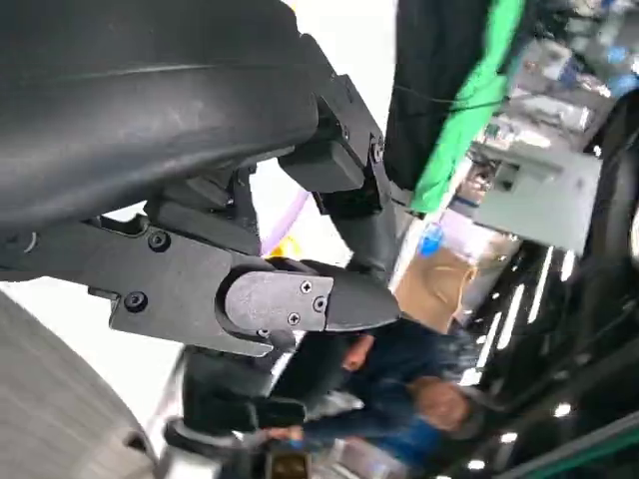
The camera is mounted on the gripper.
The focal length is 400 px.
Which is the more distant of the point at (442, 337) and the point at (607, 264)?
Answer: point at (607, 264)
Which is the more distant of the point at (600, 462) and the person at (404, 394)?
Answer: point at (600, 462)
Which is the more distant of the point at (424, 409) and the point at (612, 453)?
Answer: point at (612, 453)
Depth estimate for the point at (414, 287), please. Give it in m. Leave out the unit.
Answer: 1.46
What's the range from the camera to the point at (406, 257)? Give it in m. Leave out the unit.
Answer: 1.33
